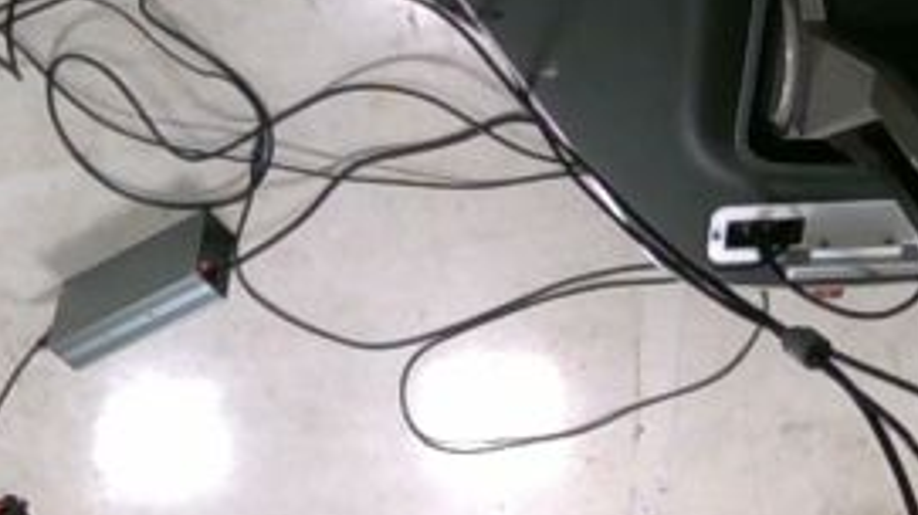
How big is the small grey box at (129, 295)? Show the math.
Real size ≈ 22.9 cm
Endpoints: (45, 340), (234, 240)
Apparent size = √((234 - 45)² + (340 - 240)²) = 214 px
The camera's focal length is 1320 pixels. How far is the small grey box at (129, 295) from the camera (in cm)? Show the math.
Depth = focal length × real size / apparent size = 1320 × 22.9 / 214 = 141.3 cm
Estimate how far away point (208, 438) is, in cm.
164.7
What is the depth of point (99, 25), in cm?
122.6
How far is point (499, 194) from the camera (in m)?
1.38
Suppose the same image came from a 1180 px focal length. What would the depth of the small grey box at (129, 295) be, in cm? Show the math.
Depth = focal length × real size / apparent size = 1180 × 22.9 / 214 = 126.3 cm
